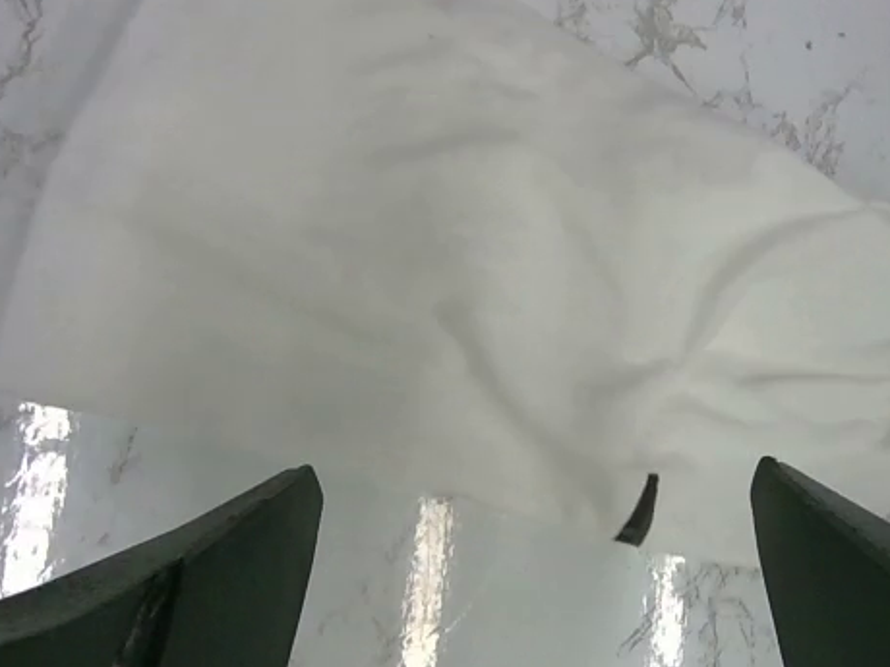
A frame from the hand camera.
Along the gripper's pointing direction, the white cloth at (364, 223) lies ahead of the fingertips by 4.7 inches.
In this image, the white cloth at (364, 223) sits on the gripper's left.
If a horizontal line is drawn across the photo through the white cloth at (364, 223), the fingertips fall below it.
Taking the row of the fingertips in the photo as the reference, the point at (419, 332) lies above it.
